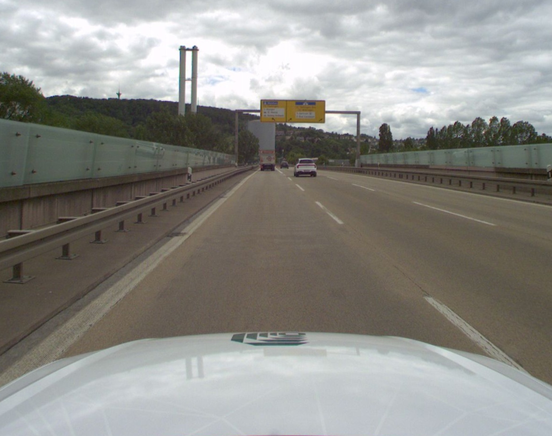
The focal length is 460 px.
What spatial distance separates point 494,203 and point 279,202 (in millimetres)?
7325

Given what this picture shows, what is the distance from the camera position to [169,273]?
6.34 m

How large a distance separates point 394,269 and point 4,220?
229 inches

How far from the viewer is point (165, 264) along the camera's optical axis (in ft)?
22.6

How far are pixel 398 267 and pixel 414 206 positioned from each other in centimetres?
900

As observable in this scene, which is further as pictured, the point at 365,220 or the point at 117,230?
the point at 365,220

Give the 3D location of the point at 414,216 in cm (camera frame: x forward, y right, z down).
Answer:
(1270, 376, -9)

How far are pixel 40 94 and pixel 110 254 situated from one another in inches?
2243

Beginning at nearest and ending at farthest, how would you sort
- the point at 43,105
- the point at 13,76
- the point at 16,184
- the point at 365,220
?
the point at 16,184
the point at 365,220
the point at 13,76
the point at 43,105

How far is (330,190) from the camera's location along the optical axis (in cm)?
2347

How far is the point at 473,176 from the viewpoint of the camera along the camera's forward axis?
22.2 meters

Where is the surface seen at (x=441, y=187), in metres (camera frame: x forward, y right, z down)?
(23.98, 8.54, -1.60)

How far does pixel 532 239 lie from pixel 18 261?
8631mm

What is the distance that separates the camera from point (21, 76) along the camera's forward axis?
51.9 metres

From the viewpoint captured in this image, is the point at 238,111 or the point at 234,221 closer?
the point at 234,221

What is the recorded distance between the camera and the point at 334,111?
55529 mm

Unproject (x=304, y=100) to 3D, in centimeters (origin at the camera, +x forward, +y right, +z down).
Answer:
(5517, 342, -1431)

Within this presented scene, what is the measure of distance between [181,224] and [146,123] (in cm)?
5157

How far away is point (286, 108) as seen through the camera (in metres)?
55.2

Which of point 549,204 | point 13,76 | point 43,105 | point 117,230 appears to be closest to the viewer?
point 117,230

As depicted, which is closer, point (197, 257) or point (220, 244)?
point (197, 257)

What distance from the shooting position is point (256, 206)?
50.7 feet

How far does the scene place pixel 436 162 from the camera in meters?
30.4
